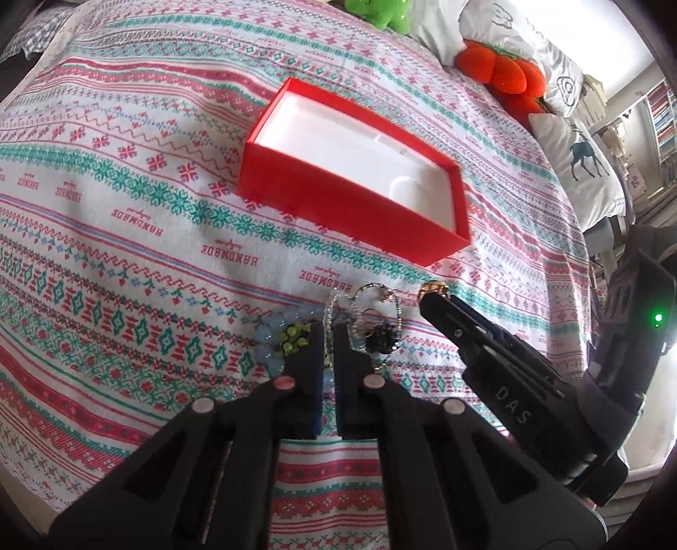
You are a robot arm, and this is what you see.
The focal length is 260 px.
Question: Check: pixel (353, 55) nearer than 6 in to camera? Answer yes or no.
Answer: no

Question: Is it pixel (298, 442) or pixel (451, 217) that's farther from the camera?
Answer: I think pixel (451, 217).

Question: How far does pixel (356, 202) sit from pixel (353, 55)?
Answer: About 11 in apart.

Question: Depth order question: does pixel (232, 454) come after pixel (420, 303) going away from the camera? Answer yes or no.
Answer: no

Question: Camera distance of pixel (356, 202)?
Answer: 7 in, roughly.

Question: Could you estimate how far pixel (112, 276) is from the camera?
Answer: The camera is 5 in from pixel (112, 276).

